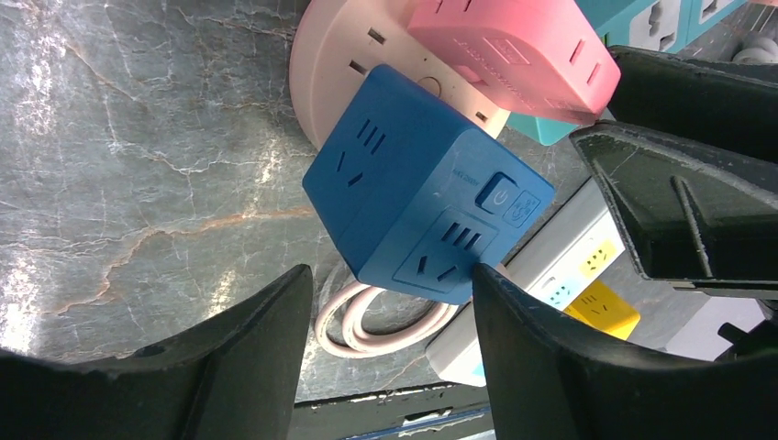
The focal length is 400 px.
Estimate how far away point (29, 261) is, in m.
0.159
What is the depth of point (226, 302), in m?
0.216
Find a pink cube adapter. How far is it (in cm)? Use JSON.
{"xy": [522, 46], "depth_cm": 11.1}
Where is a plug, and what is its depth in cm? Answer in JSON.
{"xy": [427, 197], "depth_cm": 11.6}
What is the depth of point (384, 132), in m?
0.125
